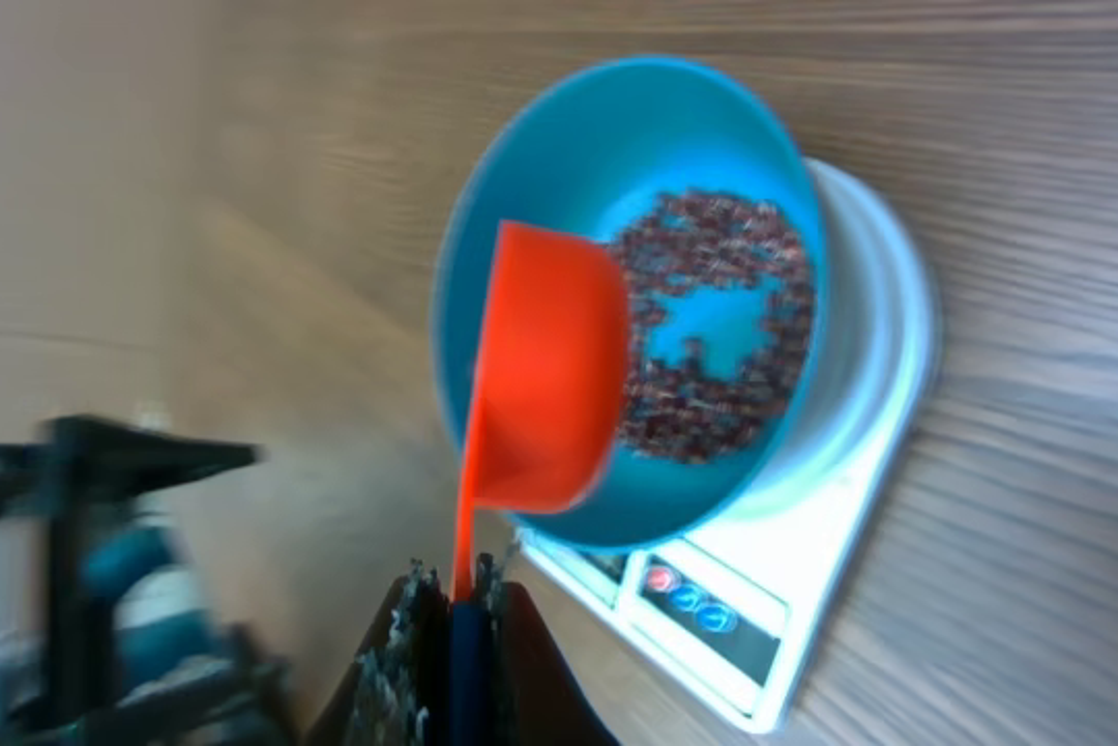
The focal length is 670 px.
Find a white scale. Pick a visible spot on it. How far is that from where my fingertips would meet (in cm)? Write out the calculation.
Where the fingertips would meet: at (479, 616), depth ~ 9.5 cm
White scale: at (715, 599), depth ~ 27.5 cm
Forward = object depth - fingertip depth = 27.5 - 9.5 = 18.0 cm
Right of the fingertips ~ 9.6 cm
Down from the fingertips ~ 6.0 cm
Total distance = sqrt(forward**2 + right**2 + down**2) = sqrt(18.0**2 + 9.6**2 + 6.0**2) = 21.3 cm
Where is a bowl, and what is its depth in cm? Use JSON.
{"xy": [644, 127], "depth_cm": 25.4}
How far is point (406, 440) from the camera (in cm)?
47.9
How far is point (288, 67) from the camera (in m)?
0.69
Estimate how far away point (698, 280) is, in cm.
26.5
